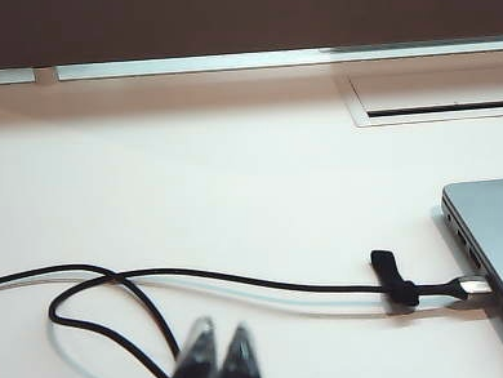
- Reading the camera's view from left to right, is the gripper reached after the silver plug at (475, 289)?
A: yes
B: no
- B
- For a person standing where the camera is and facing the same way, which hand, right or left, is nearer to the silver plug at (475, 289)?
A: right
B: left
- A
